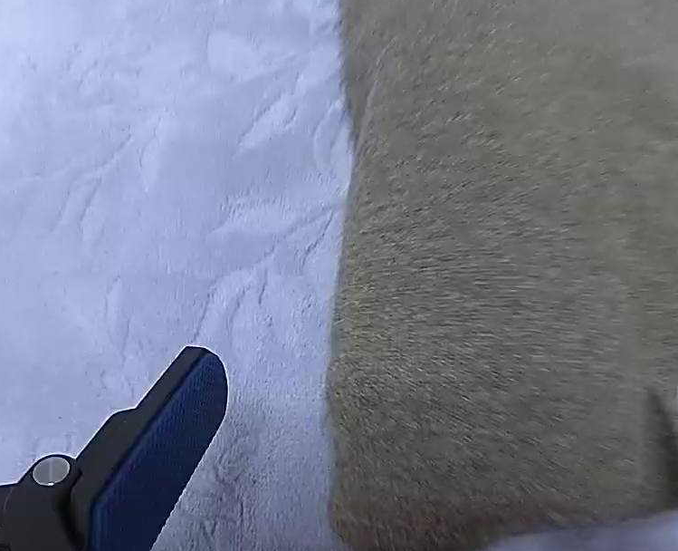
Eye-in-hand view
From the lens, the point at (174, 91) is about 19.7cm away.
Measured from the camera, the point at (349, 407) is 13.1cm away.
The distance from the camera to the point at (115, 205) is 18.3cm.
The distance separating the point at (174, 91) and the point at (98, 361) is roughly 10.1cm.
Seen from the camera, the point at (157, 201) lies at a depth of 18.3cm.
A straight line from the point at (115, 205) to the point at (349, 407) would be 11.0cm long.
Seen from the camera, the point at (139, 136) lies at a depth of 19.1cm.
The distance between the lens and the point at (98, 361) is 16.7cm.
